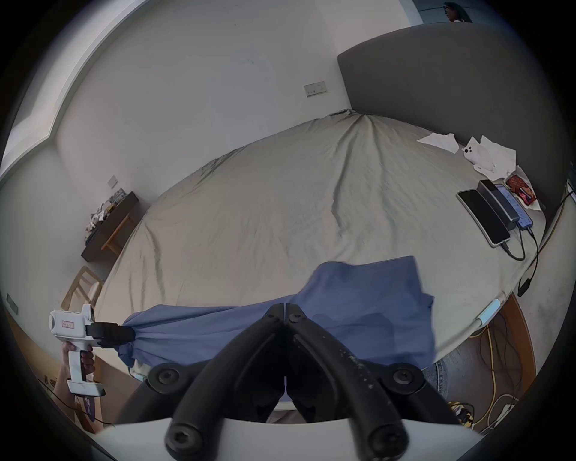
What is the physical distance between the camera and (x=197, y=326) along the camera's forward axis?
9.76 inches

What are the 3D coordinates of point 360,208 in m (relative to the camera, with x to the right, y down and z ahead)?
(0.155, -0.048, 0.344)

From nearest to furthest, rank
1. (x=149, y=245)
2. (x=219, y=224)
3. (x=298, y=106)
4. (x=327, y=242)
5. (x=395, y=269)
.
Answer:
(x=395, y=269) → (x=327, y=242) → (x=219, y=224) → (x=149, y=245) → (x=298, y=106)

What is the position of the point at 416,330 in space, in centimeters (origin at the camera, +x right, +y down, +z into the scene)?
(15.9, 12.3, 14.7)

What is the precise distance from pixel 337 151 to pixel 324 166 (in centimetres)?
12.4

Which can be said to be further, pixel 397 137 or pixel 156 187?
pixel 156 187

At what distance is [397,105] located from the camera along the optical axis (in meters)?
0.614

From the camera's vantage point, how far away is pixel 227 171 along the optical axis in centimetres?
88.8

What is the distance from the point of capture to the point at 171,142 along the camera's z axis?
111.6 centimetres

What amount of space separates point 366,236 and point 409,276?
110 mm

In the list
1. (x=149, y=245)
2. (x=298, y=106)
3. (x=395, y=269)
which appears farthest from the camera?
(x=298, y=106)

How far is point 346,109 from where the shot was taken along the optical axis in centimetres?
113.6

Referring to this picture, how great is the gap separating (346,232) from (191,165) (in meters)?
1.503

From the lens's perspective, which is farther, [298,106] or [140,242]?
[298,106]

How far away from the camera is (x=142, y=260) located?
558 millimetres

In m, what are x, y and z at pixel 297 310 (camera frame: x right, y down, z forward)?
(0.006, 0.046, 0.092)

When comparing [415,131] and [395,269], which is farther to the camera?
[415,131]

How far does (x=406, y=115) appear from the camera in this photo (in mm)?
593

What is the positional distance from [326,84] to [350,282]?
1472 millimetres

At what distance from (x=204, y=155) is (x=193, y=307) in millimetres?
1364

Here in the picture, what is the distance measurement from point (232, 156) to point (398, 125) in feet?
3.617

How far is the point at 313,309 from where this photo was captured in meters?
0.222

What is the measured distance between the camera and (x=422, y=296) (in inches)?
6.93
